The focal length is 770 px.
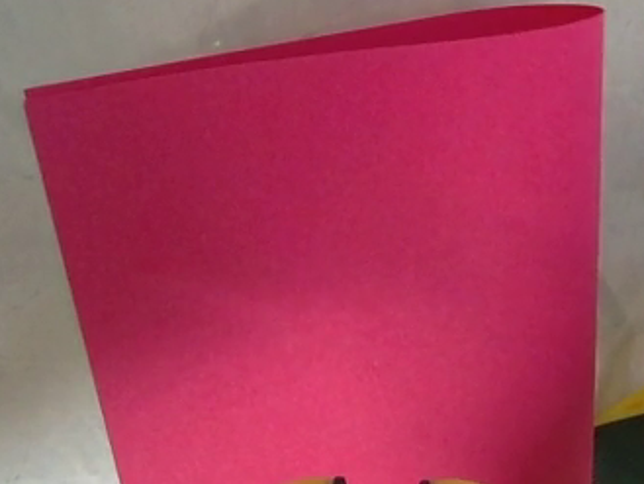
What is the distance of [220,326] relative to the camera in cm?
11.3

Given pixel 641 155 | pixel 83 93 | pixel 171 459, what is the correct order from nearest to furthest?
pixel 83 93 < pixel 171 459 < pixel 641 155

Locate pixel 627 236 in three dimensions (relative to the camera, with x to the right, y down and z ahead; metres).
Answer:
(0.071, -0.001, 0.174)

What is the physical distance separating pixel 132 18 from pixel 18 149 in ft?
0.070

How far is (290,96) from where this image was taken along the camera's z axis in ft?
0.349

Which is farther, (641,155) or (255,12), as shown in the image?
(641,155)

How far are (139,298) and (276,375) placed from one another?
2.5 cm

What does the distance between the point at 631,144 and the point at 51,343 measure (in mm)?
126

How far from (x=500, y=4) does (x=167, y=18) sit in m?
0.062

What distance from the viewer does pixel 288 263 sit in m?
0.114

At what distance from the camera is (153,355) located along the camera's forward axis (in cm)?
11.0

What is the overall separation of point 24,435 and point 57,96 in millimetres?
44

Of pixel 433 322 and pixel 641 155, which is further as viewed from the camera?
pixel 641 155

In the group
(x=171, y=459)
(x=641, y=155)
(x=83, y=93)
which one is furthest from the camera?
(x=641, y=155)

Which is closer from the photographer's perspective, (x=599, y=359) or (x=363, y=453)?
(x=363, y=453)

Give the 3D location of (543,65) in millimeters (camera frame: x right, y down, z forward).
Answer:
(35, -28, 119)

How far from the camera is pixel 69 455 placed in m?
0.108

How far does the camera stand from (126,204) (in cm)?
10.2

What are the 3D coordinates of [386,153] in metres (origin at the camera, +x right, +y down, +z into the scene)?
(0.010, -0.013, 0.114)

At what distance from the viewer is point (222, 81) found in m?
0.102

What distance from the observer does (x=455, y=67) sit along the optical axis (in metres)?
0.114

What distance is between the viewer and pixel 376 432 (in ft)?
0.426
